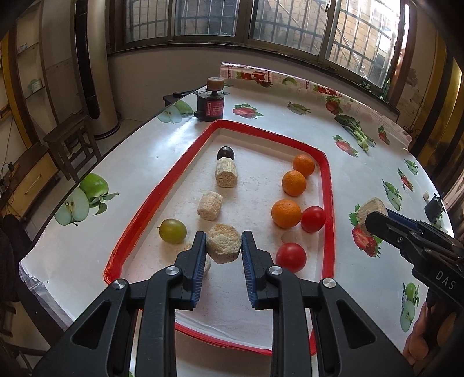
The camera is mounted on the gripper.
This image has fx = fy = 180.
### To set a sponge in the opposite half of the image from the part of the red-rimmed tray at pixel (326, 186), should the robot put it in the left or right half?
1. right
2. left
2.

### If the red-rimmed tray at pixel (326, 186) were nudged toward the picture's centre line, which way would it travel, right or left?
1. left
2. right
1.

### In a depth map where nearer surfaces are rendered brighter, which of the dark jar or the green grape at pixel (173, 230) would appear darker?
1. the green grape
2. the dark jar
2.

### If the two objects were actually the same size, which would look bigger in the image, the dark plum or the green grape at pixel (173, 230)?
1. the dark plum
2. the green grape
2.

